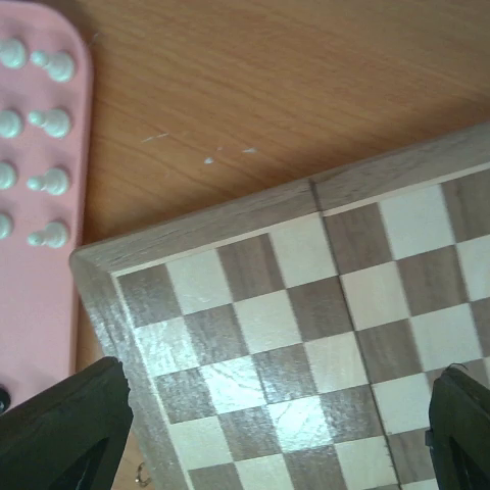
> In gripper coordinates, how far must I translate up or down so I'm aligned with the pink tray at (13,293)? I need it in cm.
Shift 6.8 centimeters down.
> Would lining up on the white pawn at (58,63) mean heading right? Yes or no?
no
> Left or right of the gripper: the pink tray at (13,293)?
It's left for the pink tray at (13,293).
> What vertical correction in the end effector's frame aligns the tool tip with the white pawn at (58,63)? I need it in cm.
Shift 6.7 centimeters up.
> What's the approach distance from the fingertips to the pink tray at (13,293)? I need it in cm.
The pink tray at (13,293): 14.3 centimeters.
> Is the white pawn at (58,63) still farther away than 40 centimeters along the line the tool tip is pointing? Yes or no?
no
